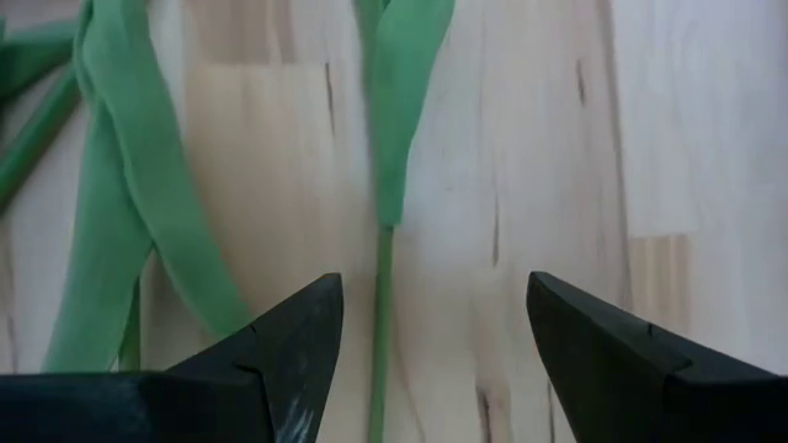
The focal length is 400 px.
Operator: What's the approach-axis offset to the green stem located at (x=28, y=145) from the fingertips? Give it in cm. Digits only.
Robot: 0.5
Operator: what in-plane offset gets the end effector aligned with the green stem located at (x=28, y=145) in the wrist cam view
Give it in cm. Digits only. Count right and down as positive.
Robot: -10.5, -3.9
